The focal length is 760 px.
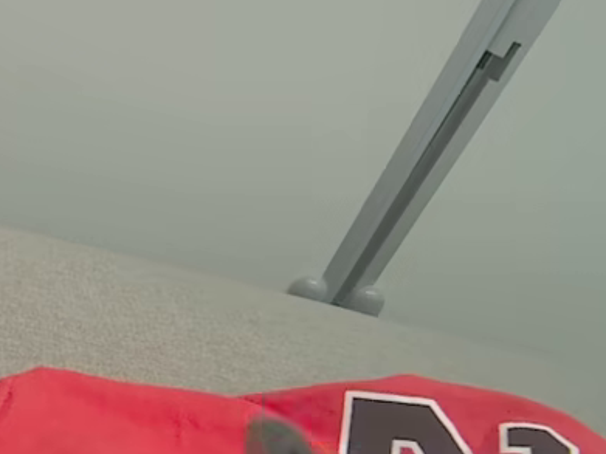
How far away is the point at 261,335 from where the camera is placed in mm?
413

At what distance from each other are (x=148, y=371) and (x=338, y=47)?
1.436ft

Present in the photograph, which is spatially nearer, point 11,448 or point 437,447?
point 11,448

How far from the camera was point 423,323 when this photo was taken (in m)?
0.896

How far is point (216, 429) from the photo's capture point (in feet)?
0.838

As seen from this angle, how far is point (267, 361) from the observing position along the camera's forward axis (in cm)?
38.7

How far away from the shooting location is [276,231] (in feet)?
2.553

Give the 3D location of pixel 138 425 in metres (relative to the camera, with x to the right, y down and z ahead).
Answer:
(-0.053, 0.065, 0.245)

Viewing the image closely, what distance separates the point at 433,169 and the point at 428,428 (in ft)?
1.751

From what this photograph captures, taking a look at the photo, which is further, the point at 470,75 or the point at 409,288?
the point at 409,288

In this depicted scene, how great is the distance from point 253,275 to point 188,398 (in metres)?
0.525

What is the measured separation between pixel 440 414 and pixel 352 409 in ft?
0.103

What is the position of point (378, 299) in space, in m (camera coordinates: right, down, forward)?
(0.079, 0.080, 0.861)

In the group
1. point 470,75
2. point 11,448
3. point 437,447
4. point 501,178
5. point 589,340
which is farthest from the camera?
point 589,340

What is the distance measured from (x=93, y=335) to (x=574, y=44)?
22.54 inches

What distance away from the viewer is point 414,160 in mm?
784

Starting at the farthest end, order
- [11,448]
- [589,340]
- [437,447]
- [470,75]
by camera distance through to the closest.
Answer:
[589,340] > [470,75] > [437,447] > [11,448]

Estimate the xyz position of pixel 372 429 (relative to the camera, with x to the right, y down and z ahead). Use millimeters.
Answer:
(26, 75, 287)

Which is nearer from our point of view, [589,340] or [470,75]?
[470,75]

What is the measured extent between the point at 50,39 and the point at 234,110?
169 millimetres

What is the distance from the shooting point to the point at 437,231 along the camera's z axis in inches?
33.04

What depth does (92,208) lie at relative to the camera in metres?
0.710

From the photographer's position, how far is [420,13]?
0.714 m
